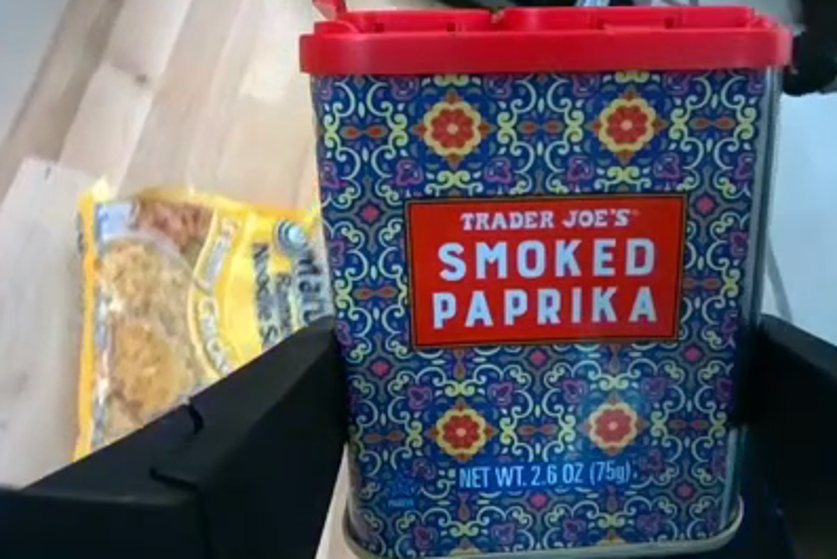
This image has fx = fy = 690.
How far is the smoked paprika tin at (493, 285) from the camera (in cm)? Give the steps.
Physical span ≈ 5.7 cm
Endpoints: (334, 278), (759, 297)
Span in pixels = √((759 - 334)² + (297 - 278)²) = 425 px
Depth = focal length · physical span / span in pixels = 690 · 5.7 / 425 = 9.3 cm
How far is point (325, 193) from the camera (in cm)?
8.6
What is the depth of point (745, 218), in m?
0.09
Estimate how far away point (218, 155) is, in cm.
39.5
